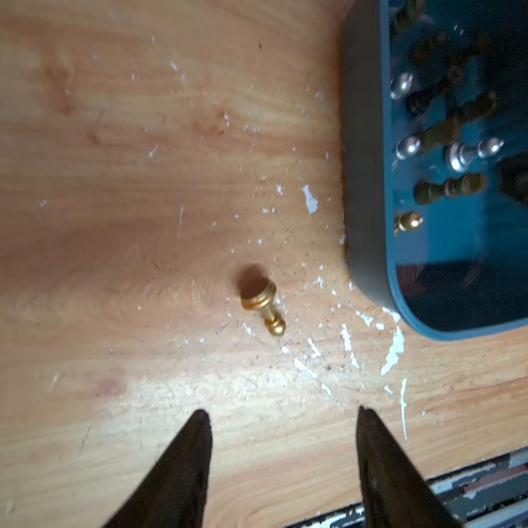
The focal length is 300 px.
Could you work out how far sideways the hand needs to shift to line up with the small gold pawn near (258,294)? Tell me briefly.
Just about 1.3 cm left.

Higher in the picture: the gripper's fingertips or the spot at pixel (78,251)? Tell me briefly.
The spot at pixel (78,251) is higher in the picture.

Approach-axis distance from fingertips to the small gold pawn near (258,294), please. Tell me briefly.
Close to 9.6 cm.

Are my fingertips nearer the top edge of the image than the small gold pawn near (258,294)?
No.

